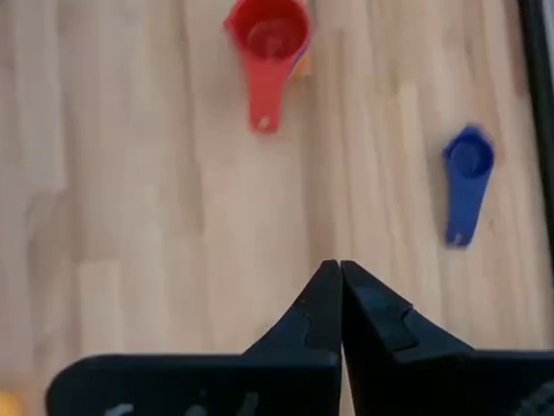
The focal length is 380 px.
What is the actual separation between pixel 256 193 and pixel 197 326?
15.5 centimetres

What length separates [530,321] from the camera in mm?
408

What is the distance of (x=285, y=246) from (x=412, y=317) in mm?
345

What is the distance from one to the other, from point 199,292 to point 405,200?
0.25 metres

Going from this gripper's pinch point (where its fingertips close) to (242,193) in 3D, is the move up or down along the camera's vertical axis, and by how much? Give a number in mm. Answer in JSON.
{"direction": "up", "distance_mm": 35}

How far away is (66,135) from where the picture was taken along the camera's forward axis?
16.65 inches

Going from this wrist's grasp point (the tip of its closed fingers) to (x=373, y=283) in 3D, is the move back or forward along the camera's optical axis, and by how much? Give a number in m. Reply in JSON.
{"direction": "back", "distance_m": 0.019}

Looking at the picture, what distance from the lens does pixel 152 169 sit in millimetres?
420

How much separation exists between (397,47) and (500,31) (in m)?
0.13

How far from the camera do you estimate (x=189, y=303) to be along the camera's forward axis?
1.354 feet

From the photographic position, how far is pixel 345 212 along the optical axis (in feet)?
1.37

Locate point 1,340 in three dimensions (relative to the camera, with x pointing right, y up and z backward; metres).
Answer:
(-0.283, -0.137, -0.411)

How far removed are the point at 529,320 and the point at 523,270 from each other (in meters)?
0.06

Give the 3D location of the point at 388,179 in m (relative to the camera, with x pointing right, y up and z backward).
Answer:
(0.125, 0.032, -0.419)

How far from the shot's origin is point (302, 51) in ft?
1.19

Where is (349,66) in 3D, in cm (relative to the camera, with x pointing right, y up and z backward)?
(8.2, 16.1, -42.6)

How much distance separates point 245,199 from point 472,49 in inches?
12.48

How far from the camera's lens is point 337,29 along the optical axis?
428 mm

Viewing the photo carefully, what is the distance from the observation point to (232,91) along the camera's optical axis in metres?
0.42

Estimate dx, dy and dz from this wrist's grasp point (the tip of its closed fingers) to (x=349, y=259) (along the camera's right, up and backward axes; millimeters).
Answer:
(61, -38, -306)

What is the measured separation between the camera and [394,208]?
1.368ft

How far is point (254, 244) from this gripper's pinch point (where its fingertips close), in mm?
311
